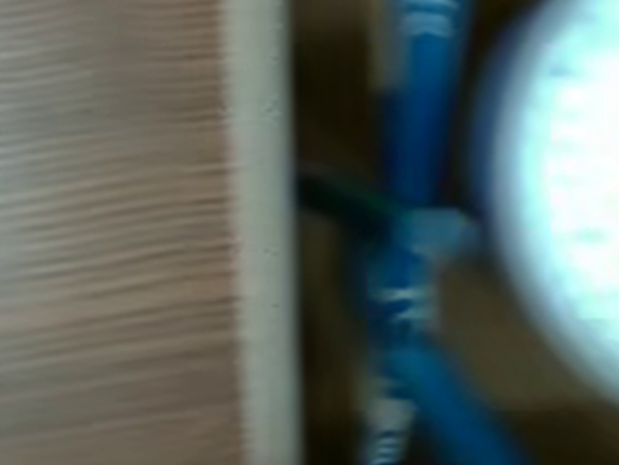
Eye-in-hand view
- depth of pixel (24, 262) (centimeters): 21.5
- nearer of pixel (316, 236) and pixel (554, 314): pixel (554, 314)
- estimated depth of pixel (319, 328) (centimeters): 21.3
